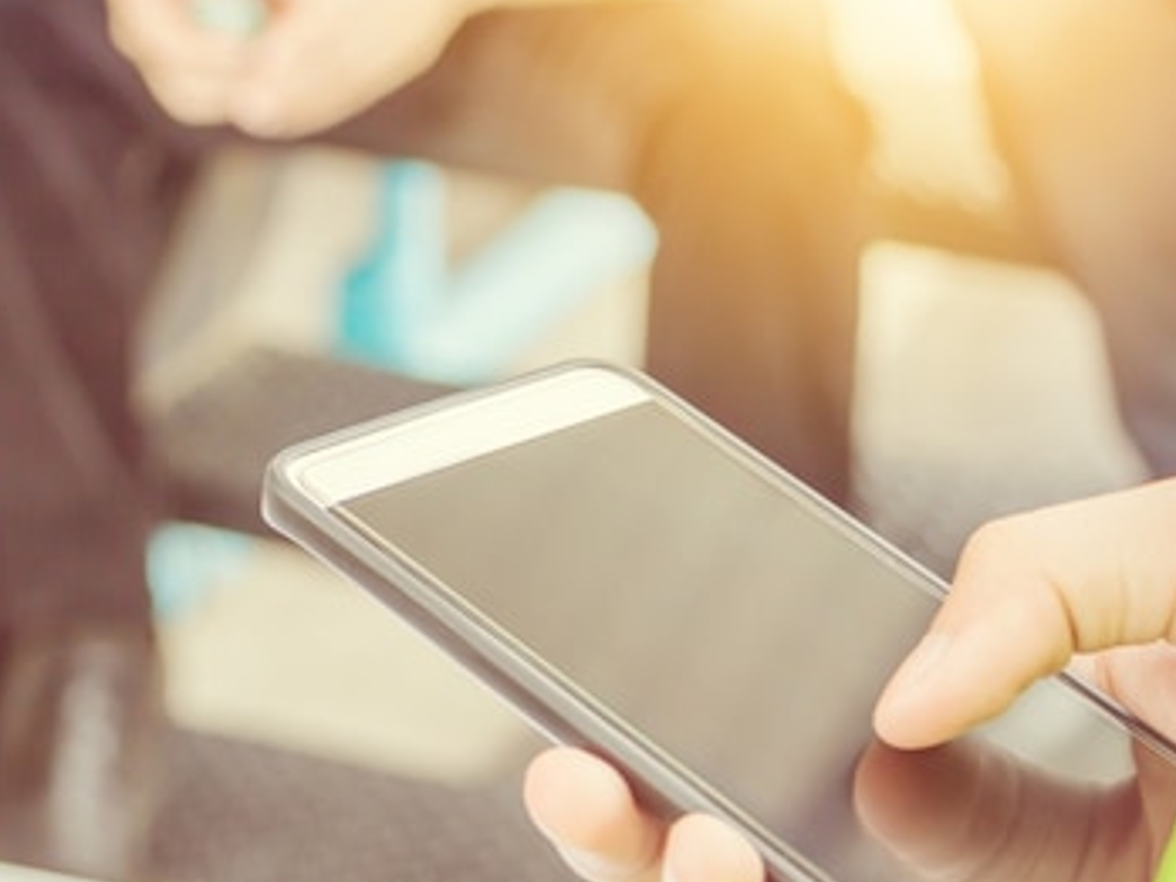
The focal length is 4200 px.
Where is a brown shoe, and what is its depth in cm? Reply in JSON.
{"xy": [76, 751], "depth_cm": 202.1}
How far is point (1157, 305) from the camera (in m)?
1.701
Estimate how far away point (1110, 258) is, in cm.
170.5
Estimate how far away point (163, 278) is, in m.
1.925
